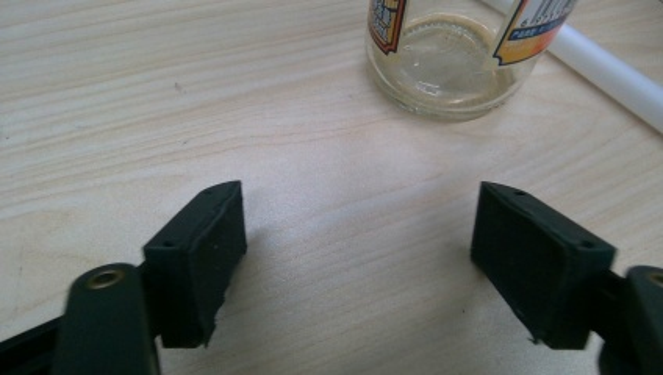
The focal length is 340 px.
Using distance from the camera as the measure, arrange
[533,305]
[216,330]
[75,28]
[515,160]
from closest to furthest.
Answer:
[533,305] < [216,330] < [515,160] < [75,28]

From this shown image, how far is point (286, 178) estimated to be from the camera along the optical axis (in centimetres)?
11.7

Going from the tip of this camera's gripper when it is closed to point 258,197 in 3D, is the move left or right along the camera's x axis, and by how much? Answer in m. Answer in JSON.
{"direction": "left", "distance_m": 0.034}

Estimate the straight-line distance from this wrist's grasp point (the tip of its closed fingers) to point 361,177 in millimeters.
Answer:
12

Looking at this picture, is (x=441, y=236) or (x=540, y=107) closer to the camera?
(x=441, y=236)

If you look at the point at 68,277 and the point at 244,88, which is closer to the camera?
the point at 68,277

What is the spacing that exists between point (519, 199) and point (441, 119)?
2.29 inches

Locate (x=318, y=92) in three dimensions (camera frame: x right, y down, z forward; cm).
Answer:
(-0.5, -3.8, 13.6)

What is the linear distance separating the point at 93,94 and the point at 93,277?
0.353 feet

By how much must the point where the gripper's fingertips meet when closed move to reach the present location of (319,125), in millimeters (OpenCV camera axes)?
(-14, -31, 15)

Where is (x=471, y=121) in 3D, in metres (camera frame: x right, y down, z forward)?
(0.053, -0.025, 0.129)

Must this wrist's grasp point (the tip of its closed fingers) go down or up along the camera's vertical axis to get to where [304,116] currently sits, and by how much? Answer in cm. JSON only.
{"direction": "up", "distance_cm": 3.5}

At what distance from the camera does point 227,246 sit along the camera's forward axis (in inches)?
3.08

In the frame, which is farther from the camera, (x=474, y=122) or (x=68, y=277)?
(x=474, y=122)

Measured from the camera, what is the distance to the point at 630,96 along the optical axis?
0.130 m

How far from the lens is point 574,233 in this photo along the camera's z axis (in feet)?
0.213

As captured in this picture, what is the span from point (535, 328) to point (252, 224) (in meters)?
0.080

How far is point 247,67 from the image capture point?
0.470 feet

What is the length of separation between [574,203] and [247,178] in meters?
0.110

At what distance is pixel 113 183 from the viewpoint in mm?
116

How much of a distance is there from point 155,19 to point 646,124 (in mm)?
213

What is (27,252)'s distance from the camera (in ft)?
0.342

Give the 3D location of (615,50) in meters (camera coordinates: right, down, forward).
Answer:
(0.126, -0.061, 0.149)

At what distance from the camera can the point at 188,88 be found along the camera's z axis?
138 millimetres

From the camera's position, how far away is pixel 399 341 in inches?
3.63

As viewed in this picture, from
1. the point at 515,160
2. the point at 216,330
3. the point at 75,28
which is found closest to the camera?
the point at 216,330

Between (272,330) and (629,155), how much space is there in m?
0.137
